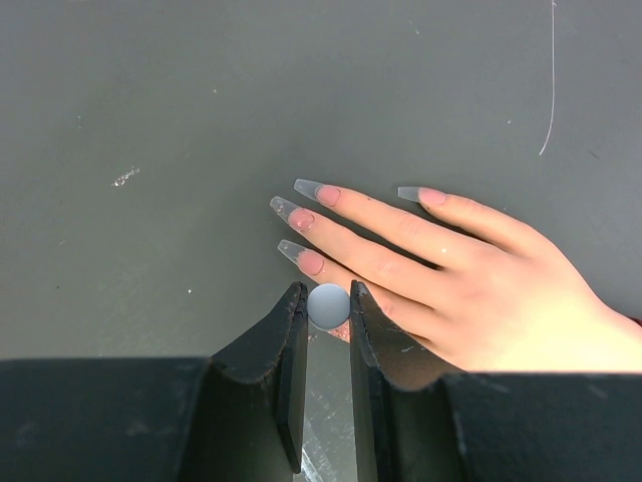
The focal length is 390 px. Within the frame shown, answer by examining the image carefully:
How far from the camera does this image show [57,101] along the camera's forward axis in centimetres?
17.2

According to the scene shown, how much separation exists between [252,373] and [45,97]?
173 mm

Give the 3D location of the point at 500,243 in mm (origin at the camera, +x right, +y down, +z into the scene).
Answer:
(86, 1, 193)

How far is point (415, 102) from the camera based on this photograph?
211 mm

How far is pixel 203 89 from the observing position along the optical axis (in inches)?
7.32

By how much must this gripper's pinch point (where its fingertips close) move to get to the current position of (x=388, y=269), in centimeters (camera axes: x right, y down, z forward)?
(2.8, -0.6, 3.4)

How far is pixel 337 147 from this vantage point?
200 millimetres

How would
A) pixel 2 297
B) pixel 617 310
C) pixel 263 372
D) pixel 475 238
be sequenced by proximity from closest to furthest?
pixel 263 372
pixel 2 297
pixel 475 238
pixel 617 310

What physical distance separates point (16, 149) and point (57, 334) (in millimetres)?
83

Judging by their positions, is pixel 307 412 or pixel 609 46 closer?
pixel 307 412

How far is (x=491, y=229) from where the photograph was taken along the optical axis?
0.195 metres

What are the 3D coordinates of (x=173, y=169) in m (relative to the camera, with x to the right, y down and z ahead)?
(-0.071, -0.034, 0.182)

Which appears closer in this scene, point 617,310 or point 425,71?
point 425,71

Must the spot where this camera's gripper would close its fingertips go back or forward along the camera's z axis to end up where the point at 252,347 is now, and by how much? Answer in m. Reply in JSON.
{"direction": "back", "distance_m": 0.063}

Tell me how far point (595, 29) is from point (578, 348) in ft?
0.641

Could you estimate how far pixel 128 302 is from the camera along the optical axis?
17.6 cm

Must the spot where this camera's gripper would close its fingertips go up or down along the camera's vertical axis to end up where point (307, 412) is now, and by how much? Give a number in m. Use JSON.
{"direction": "down", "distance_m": 0.065}

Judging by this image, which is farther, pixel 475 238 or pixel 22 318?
pixel 475 238

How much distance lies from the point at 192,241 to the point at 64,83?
89 millimetres

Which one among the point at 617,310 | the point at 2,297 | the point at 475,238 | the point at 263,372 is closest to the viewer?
the point at 263,372

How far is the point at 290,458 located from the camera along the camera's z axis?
90 millimetres

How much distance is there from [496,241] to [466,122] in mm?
71

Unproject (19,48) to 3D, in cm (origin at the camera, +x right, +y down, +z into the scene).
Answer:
(-13.4, -8.4, 17.0)

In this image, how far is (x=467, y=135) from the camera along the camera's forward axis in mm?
217

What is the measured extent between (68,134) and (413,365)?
17.9cm

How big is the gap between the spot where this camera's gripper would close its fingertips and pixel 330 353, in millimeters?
60

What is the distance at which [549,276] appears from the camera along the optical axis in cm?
18.5
